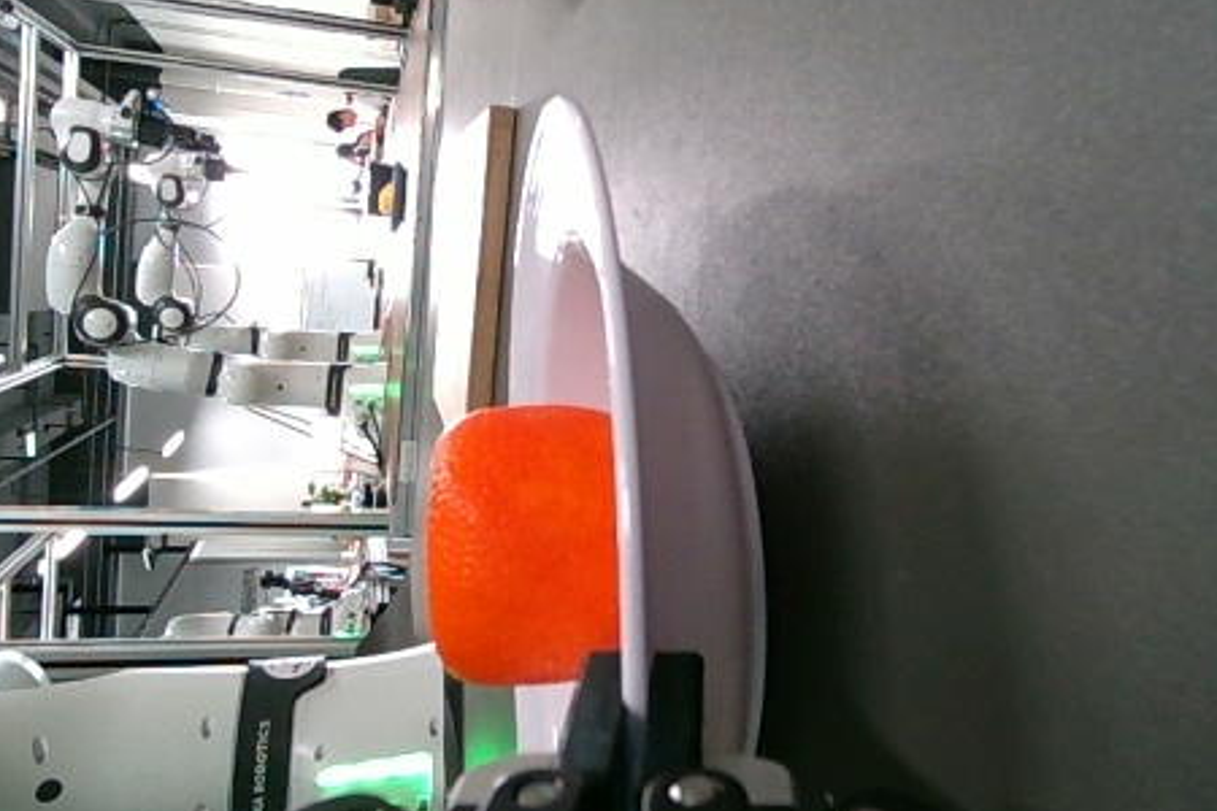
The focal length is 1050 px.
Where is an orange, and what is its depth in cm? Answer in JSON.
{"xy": [523, 474], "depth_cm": 21.3}
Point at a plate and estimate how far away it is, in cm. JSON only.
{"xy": [677, 604], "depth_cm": 16.5}
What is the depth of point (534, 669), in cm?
21.4
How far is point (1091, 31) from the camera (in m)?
0.134
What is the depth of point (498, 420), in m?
0.226
